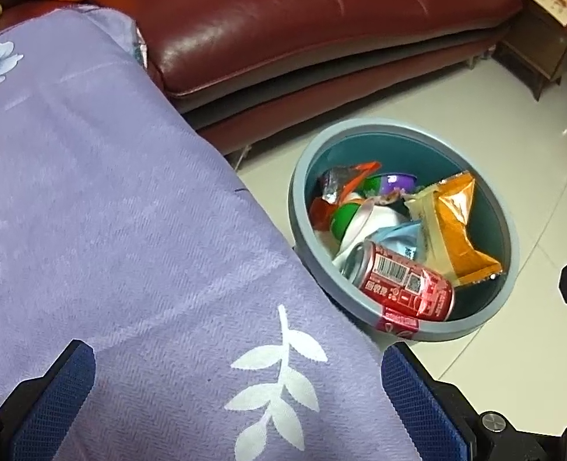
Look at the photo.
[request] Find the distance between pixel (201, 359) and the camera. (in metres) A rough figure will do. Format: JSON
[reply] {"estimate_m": 0.16}
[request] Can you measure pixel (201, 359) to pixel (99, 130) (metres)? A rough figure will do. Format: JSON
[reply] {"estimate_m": 0.18}
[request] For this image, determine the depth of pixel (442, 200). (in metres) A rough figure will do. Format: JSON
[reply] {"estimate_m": 0.34}
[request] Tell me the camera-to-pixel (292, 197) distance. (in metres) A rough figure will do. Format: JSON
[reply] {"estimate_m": 0.29}
